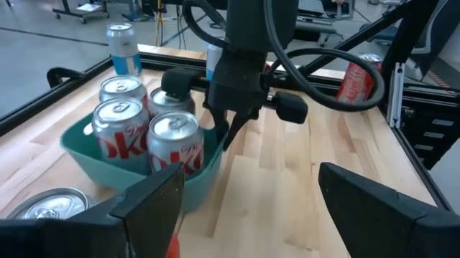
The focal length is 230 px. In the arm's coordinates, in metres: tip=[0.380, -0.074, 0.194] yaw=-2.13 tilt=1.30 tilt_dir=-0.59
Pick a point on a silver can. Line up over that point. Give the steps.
Silver can: pixel (60, 203)
Spot straight below the gripper: below the picture
Gap right in the picture ≈ -0.134 m
Gap up in the picture ≈ 0.034 m
Picture right, in the arm's axes = (cos(yaw), sin(yaw)) = (cos(-2.13), sin(-2.13)) = (-0.531, -0.848)
Picture up, in the arm's axes = (-sin(yaw), cos(yaw)) = (0.848, -0.531)
Move = gap right × picture right + gap up × picture up = -0.134 × (-0.531, -0.848) + 0.034 × (0.848, -0.531) = (0.100, 0.096) m
Target = tip + move = (0.380, -0.074) + (0.100, 0.096) = (0.480, 0.022) m
Length of the move = √(0.100² + 0.096²) = 0.139 m
Lined up before the move (within 0.02 m)? 0.139 ≥ 0.02, so no
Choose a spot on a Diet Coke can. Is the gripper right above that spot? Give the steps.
Diet Coke can: pixel (120, 118)
Spot straight below the gripper: below the picture
Gap right in the picture ≈ -0.126 m
Gap up in the picture ≈ 0.135 m
Picture right, in the arm's axes = (cos(yaw), sin(yaw)) = (cos(-2.13), sin(-2.13)) = (-0.531, -0.848)
Picture up, in the arm's axes = (-sin(yaw), cos(yaw)) = (0.848, -0.531)
Move = gap right × picture right + gap up × picture up = -0.126 × (-0.531, -0.848) + 0.135 × (0.848, -0.531) = (0.181, 0.035) m
Target = tip + move = (0.380, -0.074) + (0.181, 0.035) = (0.561, -0.039) m
Length of the move = √(0.181² + 0.035²) = 0.184 m
Lined up (within 0.02 m)? 0.184 ≥ 0.02, so no
